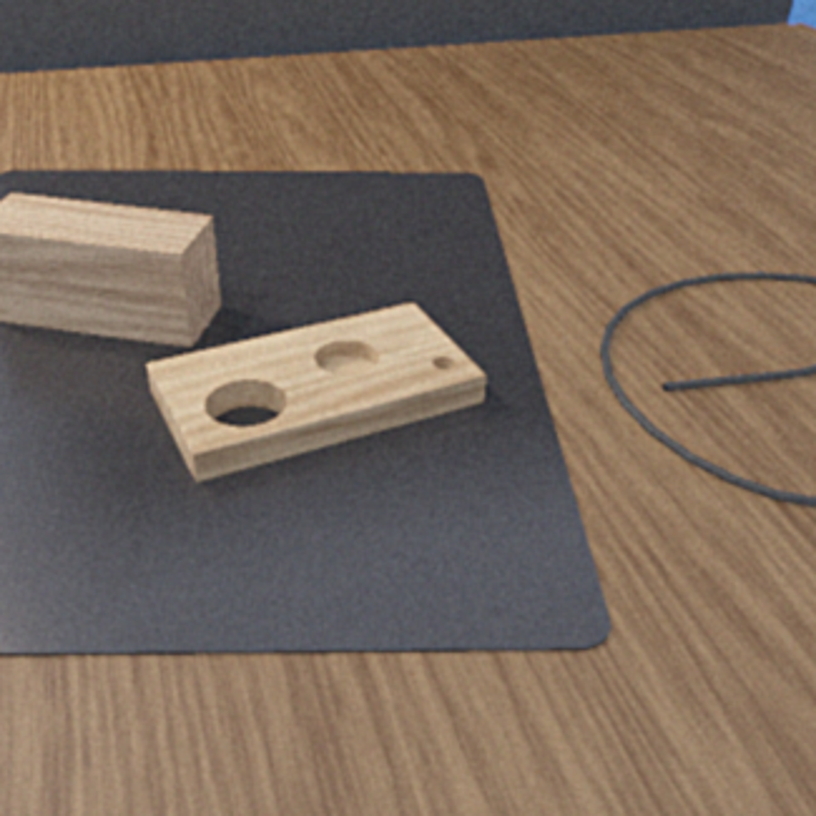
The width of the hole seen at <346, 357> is 1 inch.
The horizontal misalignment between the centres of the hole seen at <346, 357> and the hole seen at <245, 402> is 2 inches.
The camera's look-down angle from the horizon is 36°.
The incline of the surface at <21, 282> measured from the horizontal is 90°.
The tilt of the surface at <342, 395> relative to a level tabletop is 0°.
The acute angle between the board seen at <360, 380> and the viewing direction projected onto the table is 61°.
